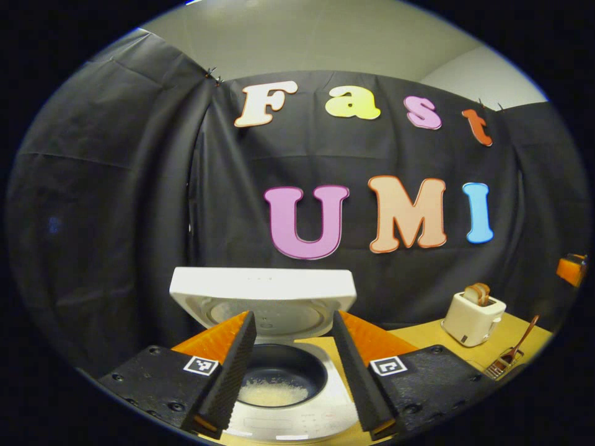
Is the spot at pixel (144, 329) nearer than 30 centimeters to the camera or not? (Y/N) N
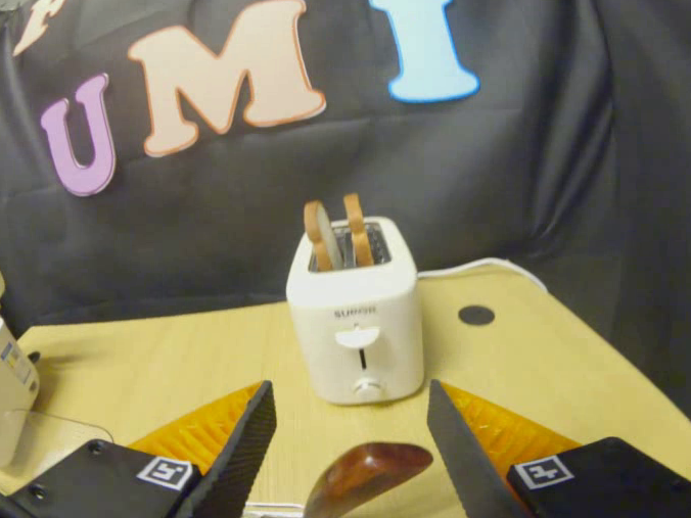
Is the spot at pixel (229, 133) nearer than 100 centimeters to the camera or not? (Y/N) Y
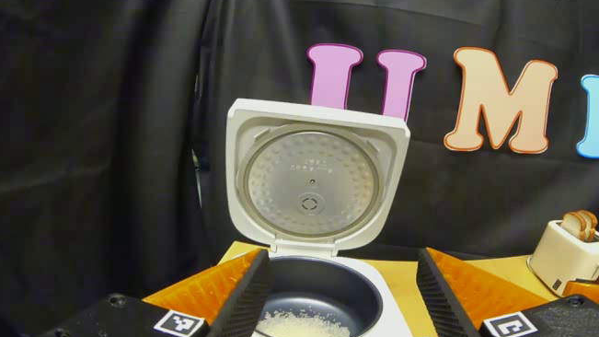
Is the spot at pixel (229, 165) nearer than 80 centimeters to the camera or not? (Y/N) Y
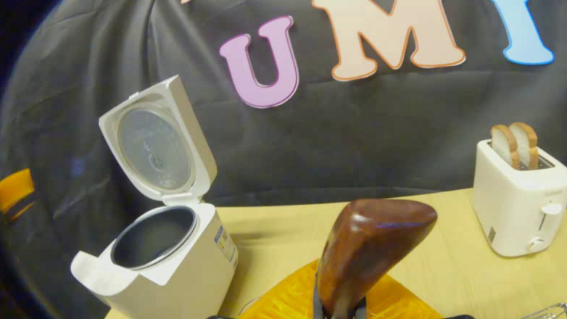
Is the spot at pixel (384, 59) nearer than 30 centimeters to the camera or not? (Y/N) N
